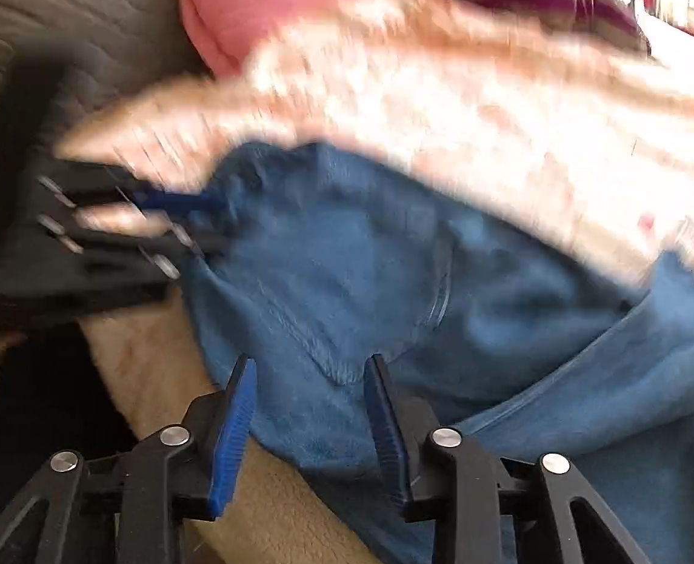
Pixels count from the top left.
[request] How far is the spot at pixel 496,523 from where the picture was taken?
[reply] I'd estimate 2.1 inches.
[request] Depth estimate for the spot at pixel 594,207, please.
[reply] I'd estimate 9.8 inches.
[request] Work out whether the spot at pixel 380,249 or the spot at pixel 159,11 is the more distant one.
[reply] That's the spot at pixel 159,11.
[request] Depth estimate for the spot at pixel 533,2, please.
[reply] 18.6 inches from the camera.
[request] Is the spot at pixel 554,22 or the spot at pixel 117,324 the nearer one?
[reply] The spot at pixel 117,324 is nearer the lens.
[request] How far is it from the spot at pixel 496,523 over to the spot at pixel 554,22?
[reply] Close to 31.0 inches.
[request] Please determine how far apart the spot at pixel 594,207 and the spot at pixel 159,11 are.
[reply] I'd say 24.9 inches.
